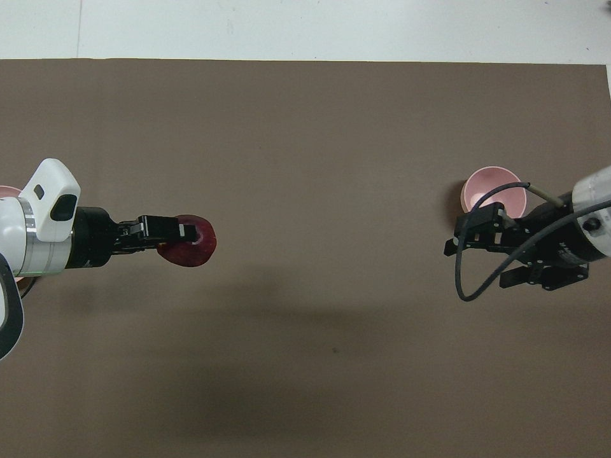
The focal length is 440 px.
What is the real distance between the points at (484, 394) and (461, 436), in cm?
9.3
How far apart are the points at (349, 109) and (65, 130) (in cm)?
59.1
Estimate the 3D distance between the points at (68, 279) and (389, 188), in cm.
66.9
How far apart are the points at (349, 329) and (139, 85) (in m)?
0.67
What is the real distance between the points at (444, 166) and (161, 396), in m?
0.73
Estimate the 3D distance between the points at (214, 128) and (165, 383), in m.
0.52
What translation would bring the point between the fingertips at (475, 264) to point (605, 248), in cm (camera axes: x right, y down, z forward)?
3.7, -3.0, -17.4
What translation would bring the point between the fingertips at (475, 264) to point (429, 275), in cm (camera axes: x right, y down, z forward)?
5.1, 4.4, 29.1
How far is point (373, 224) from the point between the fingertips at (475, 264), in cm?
31.4
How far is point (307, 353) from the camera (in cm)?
84.9
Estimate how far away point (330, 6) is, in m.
0.96
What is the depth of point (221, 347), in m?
0.85
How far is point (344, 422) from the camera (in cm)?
83.2
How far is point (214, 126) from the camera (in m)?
0.91
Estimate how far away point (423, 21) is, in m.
0.96
